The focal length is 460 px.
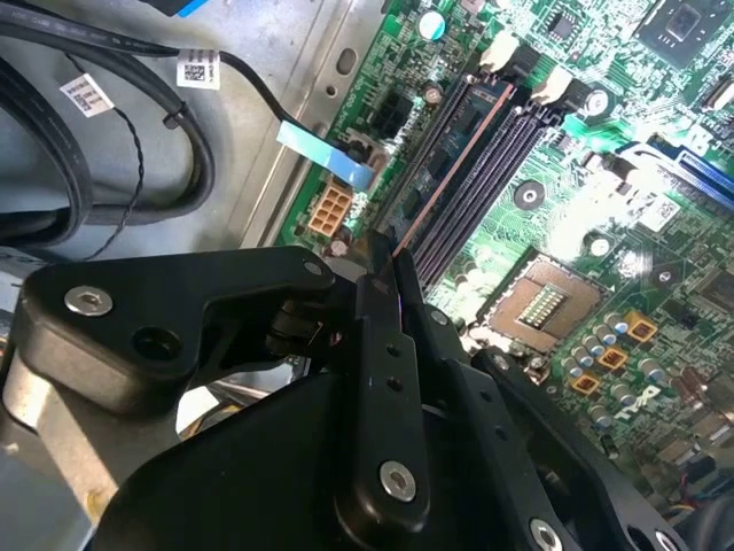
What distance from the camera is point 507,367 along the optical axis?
0.116m

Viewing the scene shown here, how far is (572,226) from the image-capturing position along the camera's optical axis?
18.5 centimetres

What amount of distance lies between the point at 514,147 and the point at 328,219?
0.073m

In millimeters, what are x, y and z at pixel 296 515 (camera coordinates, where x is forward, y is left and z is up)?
(60, 9, -32)

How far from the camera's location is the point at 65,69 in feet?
0.540

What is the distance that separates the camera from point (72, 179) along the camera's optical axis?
6.23 inches

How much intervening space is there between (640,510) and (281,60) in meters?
0.172

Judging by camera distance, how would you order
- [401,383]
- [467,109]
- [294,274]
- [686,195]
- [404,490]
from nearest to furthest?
[404,490]
[401,383]
[294,274]
[467,109]
[686,195]

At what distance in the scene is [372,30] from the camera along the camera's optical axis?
15.9 cm

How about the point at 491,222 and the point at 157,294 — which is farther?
the point at 491,222

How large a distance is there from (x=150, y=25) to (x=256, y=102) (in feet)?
0.141

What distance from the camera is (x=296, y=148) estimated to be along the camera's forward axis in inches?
6.10

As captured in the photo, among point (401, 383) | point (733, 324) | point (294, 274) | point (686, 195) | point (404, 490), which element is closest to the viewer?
point (404, 490)

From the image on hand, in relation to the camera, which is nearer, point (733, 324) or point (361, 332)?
point (361, 332)

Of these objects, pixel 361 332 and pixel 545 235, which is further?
pixel 545 235

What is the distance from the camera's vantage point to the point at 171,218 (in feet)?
0.649

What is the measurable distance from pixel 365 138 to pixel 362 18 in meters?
0.041

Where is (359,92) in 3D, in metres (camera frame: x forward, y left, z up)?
(0.160, 0.002, 0.065)

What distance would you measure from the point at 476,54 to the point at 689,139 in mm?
88

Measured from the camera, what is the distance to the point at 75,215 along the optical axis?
0.165 metres

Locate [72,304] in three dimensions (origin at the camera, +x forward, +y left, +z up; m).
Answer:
(0.067, 0.044, -0.004)

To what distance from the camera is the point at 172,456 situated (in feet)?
0.197

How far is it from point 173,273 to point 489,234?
0.135m
